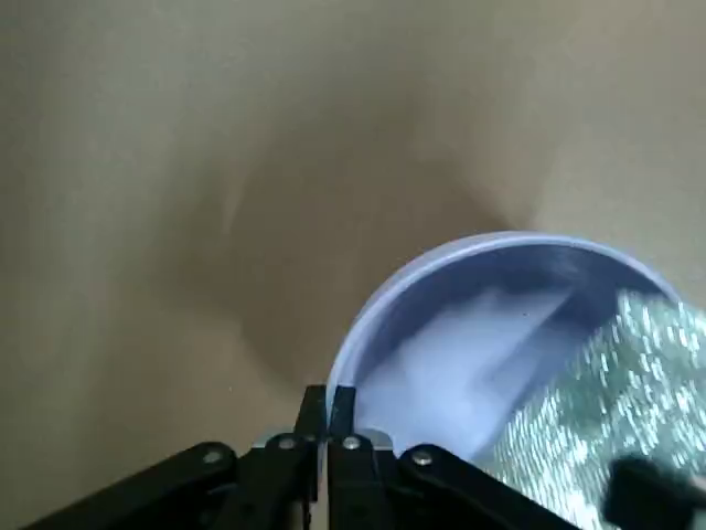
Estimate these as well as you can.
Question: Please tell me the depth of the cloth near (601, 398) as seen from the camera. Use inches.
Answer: 5.8 inches.

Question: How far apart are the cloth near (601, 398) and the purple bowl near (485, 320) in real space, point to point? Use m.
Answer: 0.047 meters.

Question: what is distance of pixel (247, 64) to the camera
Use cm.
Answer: 16.5 centimeters.

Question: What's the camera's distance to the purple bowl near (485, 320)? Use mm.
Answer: 160 millimeters.

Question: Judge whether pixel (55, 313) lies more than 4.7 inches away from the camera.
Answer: Yes.

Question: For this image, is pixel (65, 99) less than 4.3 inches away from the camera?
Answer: No.

